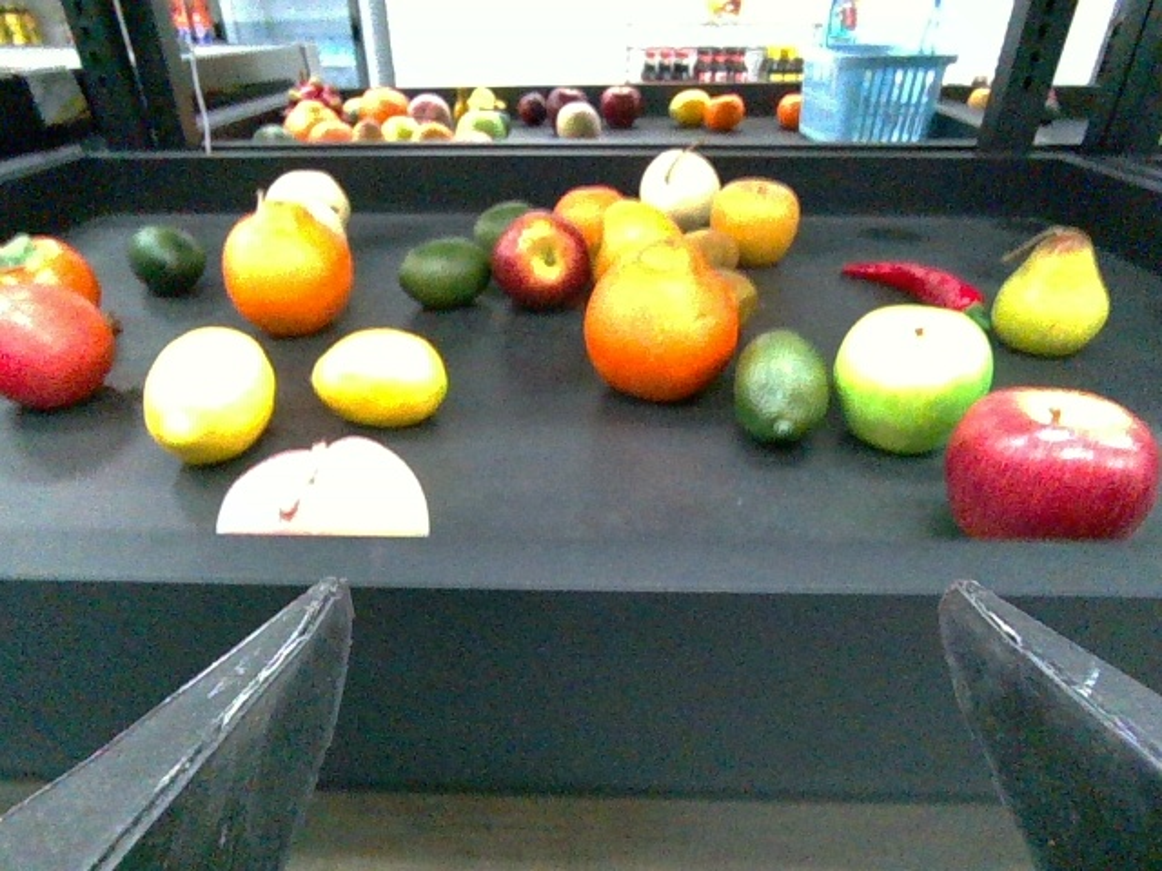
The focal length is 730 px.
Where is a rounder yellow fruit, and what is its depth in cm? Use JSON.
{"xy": [209, 391], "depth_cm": 39.0}
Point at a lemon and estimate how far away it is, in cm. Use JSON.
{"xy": [376, 376], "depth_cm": 42.7}
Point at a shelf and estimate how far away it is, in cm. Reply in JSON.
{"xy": [600, 483], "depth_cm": 40.3}
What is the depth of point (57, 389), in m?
0.454
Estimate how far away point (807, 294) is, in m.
0.653
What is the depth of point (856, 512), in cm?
37.1
